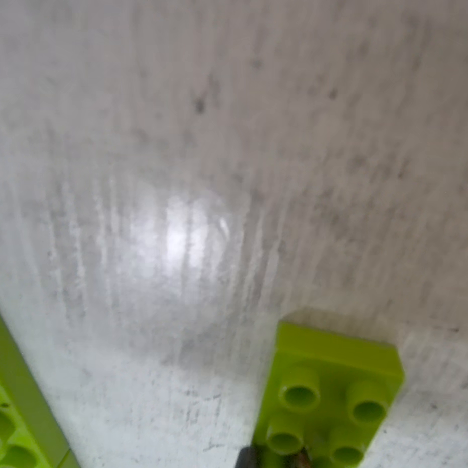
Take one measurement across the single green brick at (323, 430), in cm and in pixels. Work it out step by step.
Real size ~ 3.0 cm
Edge pixels: (258, 416), (371, 441)
Size in pixels = sqrt((371 - 258)**2 + (441 - 416)**2) = 116 px
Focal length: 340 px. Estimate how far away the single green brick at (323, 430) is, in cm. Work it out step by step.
Distance from the camera = focal length * real size / size in pixels = 340 * 3.0 / 116 = 8.8 cm
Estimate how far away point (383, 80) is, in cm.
6.2
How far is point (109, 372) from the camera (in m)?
0.100
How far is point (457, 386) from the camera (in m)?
0.096
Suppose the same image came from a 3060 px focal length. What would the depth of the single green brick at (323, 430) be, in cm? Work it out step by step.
Distance from the camera = focal length * real size / size in pixels = 3060 * 3.0 / 116 = 79.1 cm
